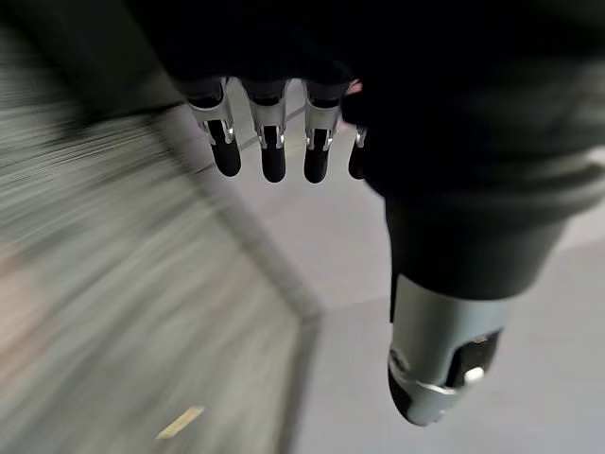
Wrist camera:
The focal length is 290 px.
Question: how far away is point x=196, y=354 from the camera in this shot
Answer: Its depth is about 82.6 cm.

Question: How far is point x=313, y=269 from point x=109, y=281?
Answer: roughly 79.1 cm

Question: Looking at this photo, would you say point x=300, y=258 is nearer to the camera than point x=131, y=334? True or false?
Answer: false

Question: depth from camera for point x=313, y=269
Answer: 131.3 cm or so.

Question: Q: distance between point x=300, y=258 and point x=209, y=206?
Answer: Close to 44.0 cm.

